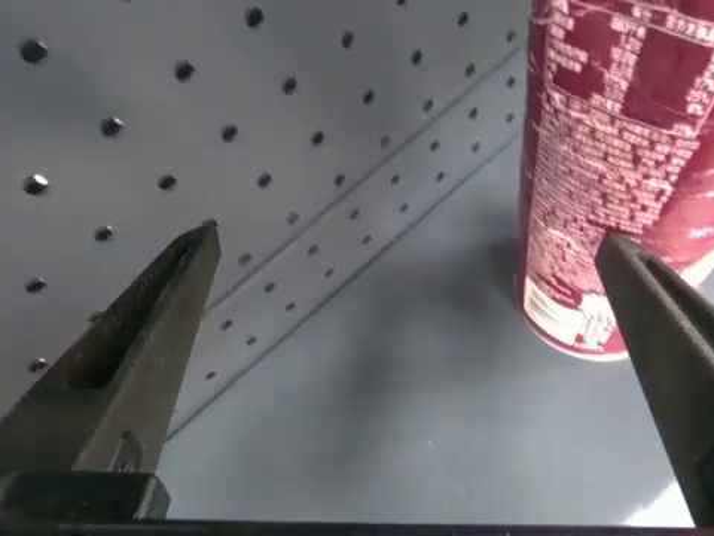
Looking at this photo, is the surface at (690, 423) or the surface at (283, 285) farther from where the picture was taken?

surface at (283, 285)

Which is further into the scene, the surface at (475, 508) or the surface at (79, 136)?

surface at (475, 508)

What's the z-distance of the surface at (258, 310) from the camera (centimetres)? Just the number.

22.2

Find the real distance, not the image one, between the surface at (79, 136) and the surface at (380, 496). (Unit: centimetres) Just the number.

17.0

